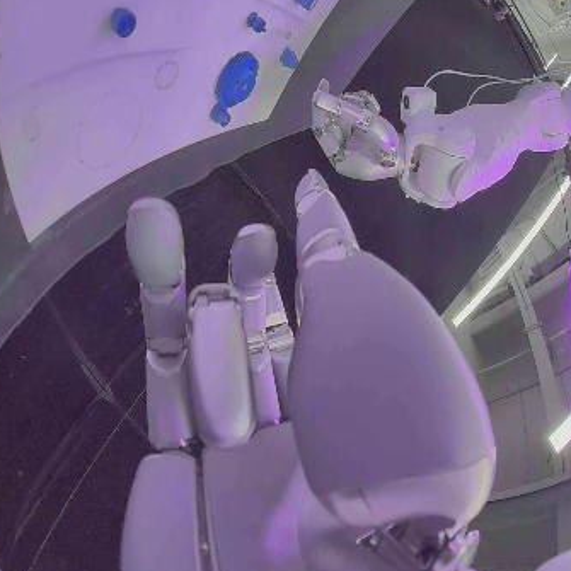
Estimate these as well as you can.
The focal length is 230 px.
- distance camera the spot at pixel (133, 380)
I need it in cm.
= 61.8
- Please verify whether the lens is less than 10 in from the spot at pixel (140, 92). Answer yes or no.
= yes
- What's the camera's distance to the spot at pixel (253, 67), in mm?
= 232
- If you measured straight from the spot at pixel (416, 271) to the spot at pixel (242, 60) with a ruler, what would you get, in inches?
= 48.1
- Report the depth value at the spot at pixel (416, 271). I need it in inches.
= 45.0
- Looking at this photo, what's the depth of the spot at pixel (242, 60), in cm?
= 21.5
